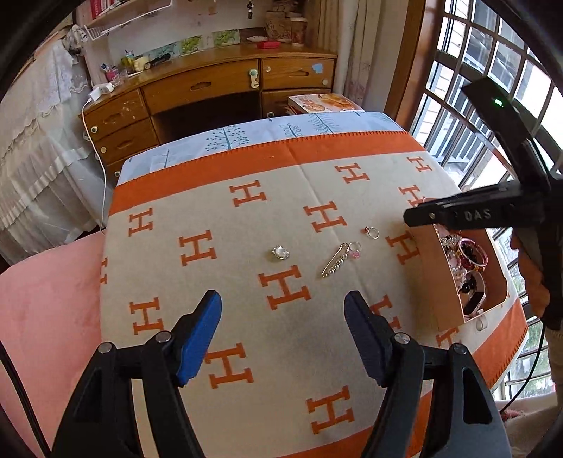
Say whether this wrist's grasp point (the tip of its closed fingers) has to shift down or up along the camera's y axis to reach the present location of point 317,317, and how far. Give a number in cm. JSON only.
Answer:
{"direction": "down", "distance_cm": 4.9}

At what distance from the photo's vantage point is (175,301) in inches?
8.92

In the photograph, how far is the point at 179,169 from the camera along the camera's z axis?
0.34 metres

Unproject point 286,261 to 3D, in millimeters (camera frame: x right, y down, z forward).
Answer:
(8, 26, 254)

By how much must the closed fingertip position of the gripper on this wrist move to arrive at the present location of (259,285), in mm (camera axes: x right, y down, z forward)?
(-23, 17, 109)

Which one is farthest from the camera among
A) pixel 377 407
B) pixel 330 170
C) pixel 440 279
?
pixel 330 170

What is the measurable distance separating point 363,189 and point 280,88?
75.3 cm

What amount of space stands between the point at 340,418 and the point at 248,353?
0.402ft

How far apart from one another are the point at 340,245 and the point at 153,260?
245mm

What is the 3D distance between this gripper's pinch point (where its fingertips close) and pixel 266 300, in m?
0.11

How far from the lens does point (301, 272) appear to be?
0.25 meters

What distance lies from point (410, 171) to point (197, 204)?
0.38 meters

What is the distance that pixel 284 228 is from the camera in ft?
0.91

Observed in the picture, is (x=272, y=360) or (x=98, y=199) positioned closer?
(x=272, y=360)

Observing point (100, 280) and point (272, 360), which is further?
point (100, 280)

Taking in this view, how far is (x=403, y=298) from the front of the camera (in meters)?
0.23

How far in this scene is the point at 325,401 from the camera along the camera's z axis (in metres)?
0.17

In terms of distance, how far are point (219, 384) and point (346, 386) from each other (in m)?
0.13

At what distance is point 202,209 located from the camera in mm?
294

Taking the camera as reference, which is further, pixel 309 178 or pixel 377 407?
pixel 309 178

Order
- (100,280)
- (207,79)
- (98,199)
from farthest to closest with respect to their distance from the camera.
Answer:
1. (98,199)
2. (207,79)
3. (100,280)

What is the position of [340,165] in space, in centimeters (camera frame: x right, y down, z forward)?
(10.2, -12.4, 34.2)

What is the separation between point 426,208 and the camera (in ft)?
0.54

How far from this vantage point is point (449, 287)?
0.19 m

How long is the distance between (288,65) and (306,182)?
2.408 feet

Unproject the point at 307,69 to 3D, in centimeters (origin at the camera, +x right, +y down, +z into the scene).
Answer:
(11.8, -72.8, 71.8)

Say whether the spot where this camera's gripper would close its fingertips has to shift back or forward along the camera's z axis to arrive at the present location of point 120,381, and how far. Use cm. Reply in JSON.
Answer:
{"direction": "back", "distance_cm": 7.7}
